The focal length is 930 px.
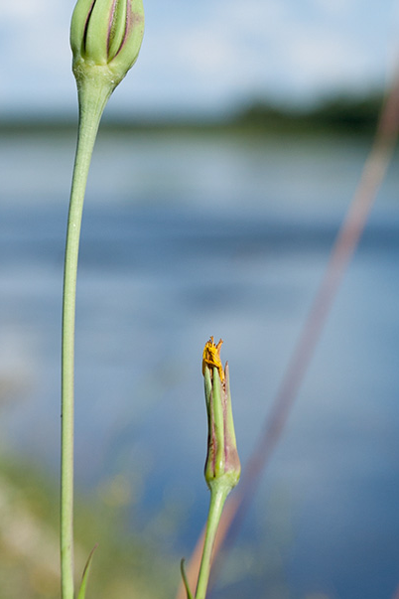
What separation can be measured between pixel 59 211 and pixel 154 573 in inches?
645

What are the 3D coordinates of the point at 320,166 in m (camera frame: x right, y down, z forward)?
(3.40, -3.75, 26.51)

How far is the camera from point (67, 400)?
8.8 inches

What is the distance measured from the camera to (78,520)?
3211mm

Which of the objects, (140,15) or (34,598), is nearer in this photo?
(140,15)

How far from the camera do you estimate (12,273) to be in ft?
36.5

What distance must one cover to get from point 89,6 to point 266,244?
40.4ft

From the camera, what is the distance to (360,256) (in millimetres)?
11713

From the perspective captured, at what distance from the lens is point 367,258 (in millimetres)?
11518

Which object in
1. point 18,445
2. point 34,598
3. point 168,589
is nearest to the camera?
point 34,598

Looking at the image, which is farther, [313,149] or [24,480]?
[313,149]

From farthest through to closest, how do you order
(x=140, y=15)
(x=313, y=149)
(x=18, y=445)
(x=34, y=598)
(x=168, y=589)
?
(x=313, y=149)
(x=18, y=445)
(x=168, y=589)
(x=34, y=598)
(x=140, y=15)

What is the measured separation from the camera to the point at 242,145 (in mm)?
40303

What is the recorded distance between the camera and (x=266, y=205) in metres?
17.7

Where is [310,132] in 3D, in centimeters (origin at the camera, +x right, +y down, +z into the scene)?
(425, -640, 3616)

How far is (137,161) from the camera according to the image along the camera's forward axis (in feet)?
111

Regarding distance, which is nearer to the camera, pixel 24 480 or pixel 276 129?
pixel 24 480

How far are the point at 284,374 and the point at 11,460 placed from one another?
2.75 metres

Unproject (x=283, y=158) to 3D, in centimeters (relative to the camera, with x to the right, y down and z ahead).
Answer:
(279, -470, 3133)

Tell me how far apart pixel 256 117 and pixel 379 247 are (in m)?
20.8

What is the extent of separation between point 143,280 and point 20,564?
8.00m

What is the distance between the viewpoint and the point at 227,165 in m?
30.2

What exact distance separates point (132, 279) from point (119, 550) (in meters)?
7.46
